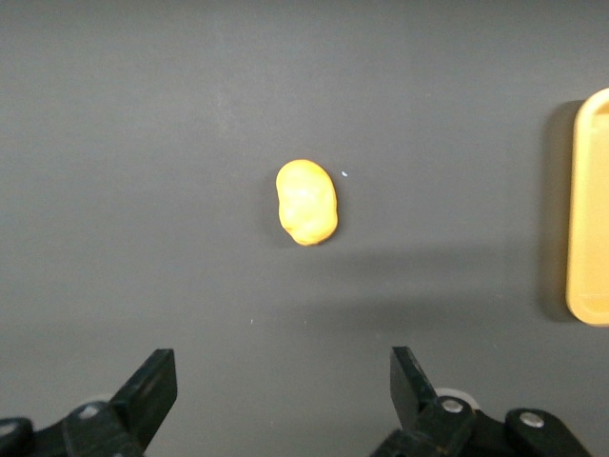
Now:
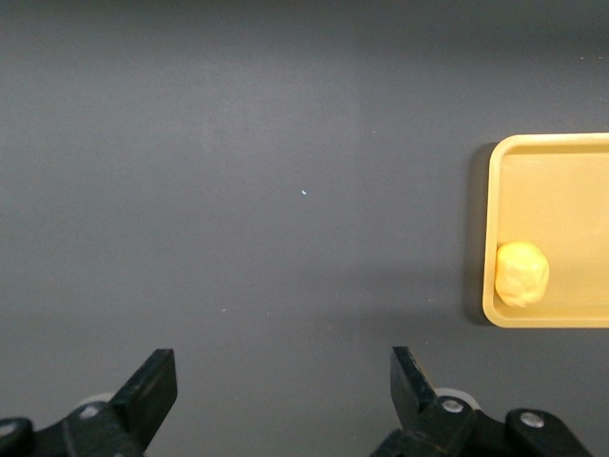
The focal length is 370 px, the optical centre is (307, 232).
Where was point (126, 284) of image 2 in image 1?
[131, 296]
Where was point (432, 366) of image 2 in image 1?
[503, 373]
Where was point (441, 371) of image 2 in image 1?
[513, 379]
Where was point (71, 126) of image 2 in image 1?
[52, 105]
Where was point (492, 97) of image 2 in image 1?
[574, 43]
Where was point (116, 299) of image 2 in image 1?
[121, 314]
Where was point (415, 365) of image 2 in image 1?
on the gripper
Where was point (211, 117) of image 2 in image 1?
[226, 86]
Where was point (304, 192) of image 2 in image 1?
[344, 174]
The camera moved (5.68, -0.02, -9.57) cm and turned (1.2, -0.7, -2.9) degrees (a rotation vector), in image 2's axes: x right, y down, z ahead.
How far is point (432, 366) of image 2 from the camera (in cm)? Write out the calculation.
Same point in image 1: (503, 373)
Lens distortion: small
With the camera's turn undone = (503, 373) rotated by (-1.2, 0.7, 2.9) degrees = (503, 393)
Disparity in x = 503 - 432 = 71 px
Pixels from centre = 503 - 307 = 196 px
Depth = (focal length · move right - pixels from centre · move ahead) / disparity = (370 · 5.68 - 196 · (-9.57)) / 71 = (2101.6 - (-1875.72)) / 71 = 3977.32 / 71 = 56.0 cm
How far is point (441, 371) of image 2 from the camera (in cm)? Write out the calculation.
Same point in image 1: (513, 379)
Lens distortion: small
With the camera's turn undone = (513, 379) rotated by (-1.2, 0.7, 2.9) degrees = (513, 400)
Disparity in x = 513 - 441 = 72 px
Pixels from centre = 513 - 307 = 206 px
Depth = (focal length · move right - pixels from centre · move ahead) / disparity = (370 · 5.68 - 206 · (-9.57)) / 72 = (2101.6 - (-1971.42)) / 72 = 4073.02 / 72 = 56.6 cm
